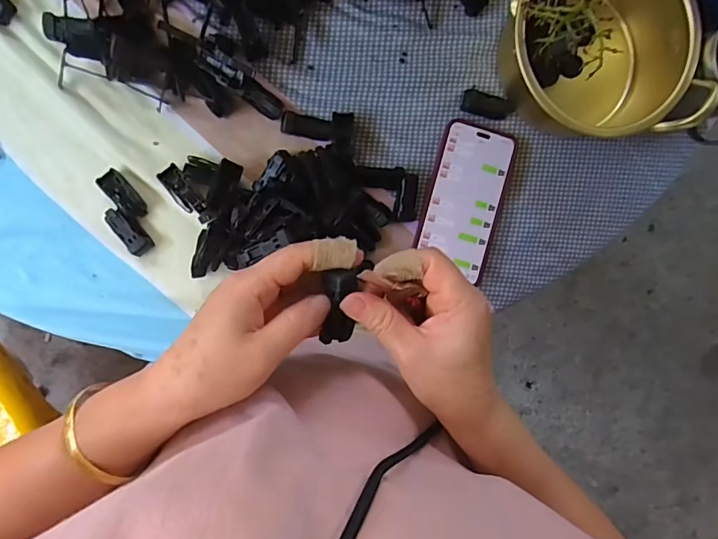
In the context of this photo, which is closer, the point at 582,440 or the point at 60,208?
the point at 60,208

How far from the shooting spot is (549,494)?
0.295 m

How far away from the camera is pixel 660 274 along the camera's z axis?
4.628ft

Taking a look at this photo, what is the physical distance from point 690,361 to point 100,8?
1.697m

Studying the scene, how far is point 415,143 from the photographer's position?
1.526ft

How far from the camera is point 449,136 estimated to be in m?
0.463

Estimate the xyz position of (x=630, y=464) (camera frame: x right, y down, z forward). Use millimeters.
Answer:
(851, 611, 1456)

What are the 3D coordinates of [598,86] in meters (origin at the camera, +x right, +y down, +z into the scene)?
(0.258, -0.196, 0.498)

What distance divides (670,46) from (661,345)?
1266 millimetres

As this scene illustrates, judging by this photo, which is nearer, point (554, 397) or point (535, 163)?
point (535, 163)

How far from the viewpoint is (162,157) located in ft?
1.432

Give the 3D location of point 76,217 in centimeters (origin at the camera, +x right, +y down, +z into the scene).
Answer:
(-26.4, -4.9, 43.2)

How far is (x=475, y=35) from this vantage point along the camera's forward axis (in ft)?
1.519

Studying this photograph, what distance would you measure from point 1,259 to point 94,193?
103 mm

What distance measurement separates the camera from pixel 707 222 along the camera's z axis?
139.7cm

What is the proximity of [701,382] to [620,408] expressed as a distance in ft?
0.818

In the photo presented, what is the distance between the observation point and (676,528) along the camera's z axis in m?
1.492

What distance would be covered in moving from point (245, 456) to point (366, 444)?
0.090m

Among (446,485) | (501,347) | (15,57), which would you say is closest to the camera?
(446,485)

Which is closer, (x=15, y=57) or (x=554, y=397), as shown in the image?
(x=15, y=57)

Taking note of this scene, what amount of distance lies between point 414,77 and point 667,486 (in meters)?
1.666

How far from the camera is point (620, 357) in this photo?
143.4cm

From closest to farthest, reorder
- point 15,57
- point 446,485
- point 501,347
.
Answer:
point 446,485 < point 15,57 < point 501,347
